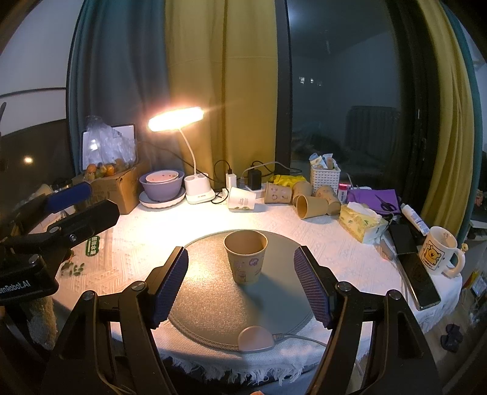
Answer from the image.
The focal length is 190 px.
Question: Is the breadth of the paper cup at x=245, y=256 smaller than 0.13m?
Answer: yes

Question: What's the range from the camera to the lit desk lamp at x=176, y=118 in m? Reply in plain English.
Answer: It's about 0.455m away.

Question: Now find how far the round grey mat at x=213, y=301 is from the cardboard box at x=117, y=188. (in m) Reply in plain English.
Answer: Roughly 0.451m in a straight line.

Question: Which object lies further away from the lens, the cardboard box at x=117, y=188 or the paper cup at x=245, y=256? Reply in plain English.
Answer: Farther: the cardboard box

